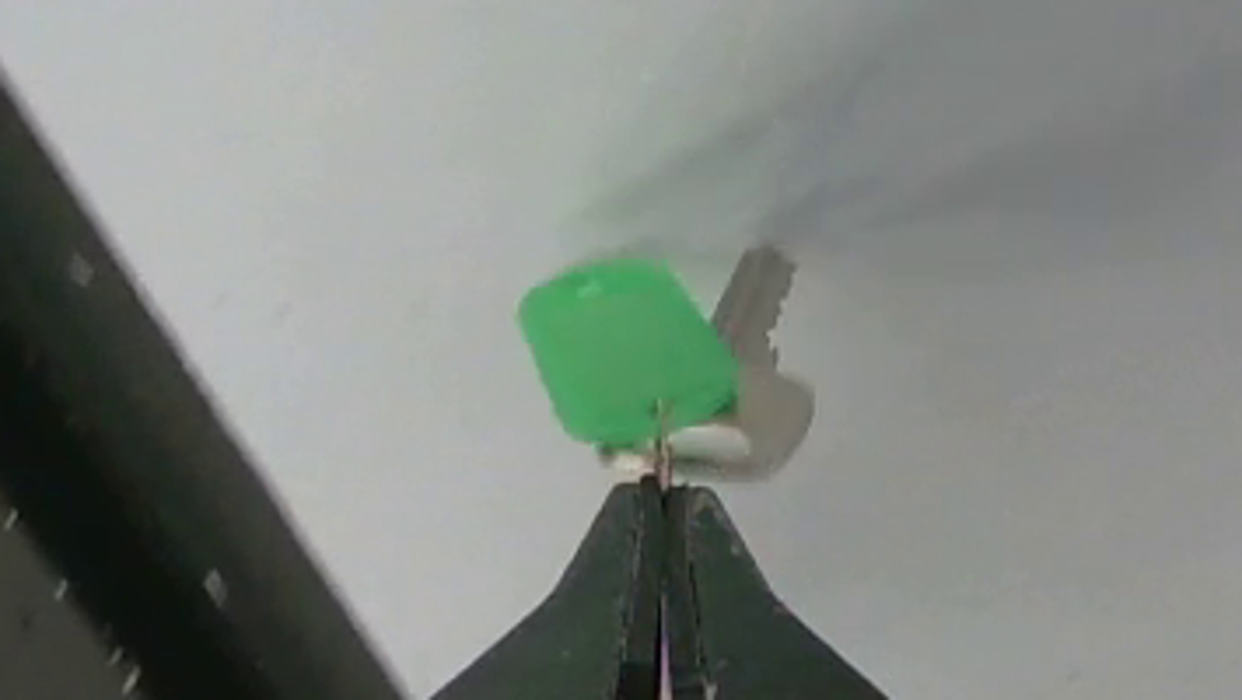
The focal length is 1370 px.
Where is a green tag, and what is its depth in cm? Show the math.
Pixel: (634, 362)
Endpoints: (548, 385), (705, 317)
Size in the image = √((705 - 548)² + (385 - 317)²) = 171 px
Physical size ≈ 2.2 cm
Depth = focal length × physical size / size in the image = 1370 × 2.2 / 171 = 17.6 cm
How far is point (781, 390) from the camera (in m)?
0.20
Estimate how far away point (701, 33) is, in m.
0.19
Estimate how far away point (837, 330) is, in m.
0.20
